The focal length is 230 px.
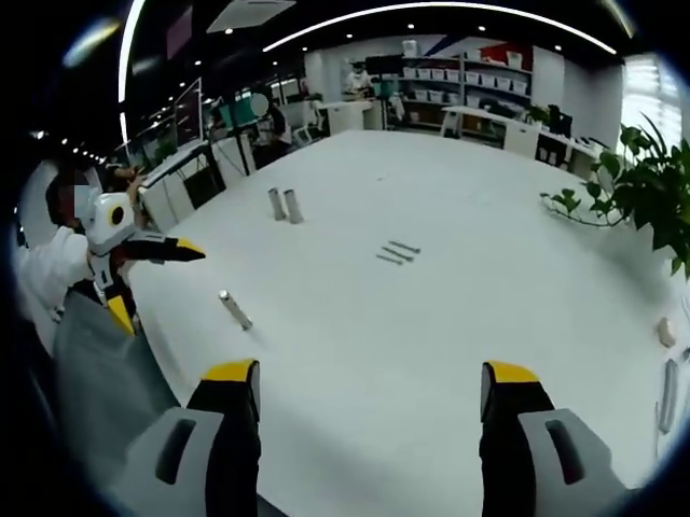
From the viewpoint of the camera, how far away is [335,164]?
650 millimetres

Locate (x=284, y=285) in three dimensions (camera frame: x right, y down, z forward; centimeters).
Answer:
(-10.4, 3.0, 30.7)

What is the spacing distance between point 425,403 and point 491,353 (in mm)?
91

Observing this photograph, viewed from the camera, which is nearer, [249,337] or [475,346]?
[475,346]

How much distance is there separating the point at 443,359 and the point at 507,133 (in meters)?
2.799

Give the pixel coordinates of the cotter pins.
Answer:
[397,253]

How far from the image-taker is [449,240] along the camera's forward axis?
346mm

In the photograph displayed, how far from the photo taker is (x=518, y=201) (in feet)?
1.407

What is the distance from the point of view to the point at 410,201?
1.451 ft

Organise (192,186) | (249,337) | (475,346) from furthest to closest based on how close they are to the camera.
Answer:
(192,186), (249,337), (475,346)

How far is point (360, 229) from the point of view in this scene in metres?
0.386

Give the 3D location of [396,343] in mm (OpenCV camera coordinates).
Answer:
(39, 84, 232)

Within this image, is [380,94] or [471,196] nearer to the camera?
[471,196]

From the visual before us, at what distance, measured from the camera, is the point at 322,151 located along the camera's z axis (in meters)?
0.787

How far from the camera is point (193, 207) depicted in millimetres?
1696

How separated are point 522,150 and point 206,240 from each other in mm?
2886

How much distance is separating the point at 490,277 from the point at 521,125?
8.687 ft

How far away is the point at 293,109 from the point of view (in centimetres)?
252.9
